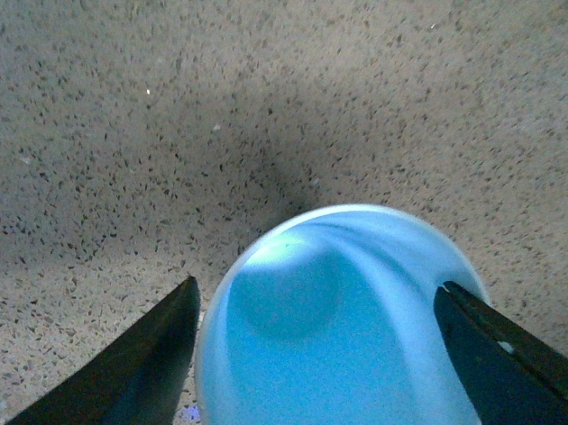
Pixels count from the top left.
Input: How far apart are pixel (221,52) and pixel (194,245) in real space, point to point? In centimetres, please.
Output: About 9.1 cm.
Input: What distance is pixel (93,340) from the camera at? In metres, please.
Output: About 0.152 m.
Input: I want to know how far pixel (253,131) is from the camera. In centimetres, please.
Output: About 16.8 cm.
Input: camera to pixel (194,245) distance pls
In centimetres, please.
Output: About 16.1 cm.
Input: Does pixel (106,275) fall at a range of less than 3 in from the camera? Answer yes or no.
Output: No.
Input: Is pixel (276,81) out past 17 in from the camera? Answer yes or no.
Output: No.
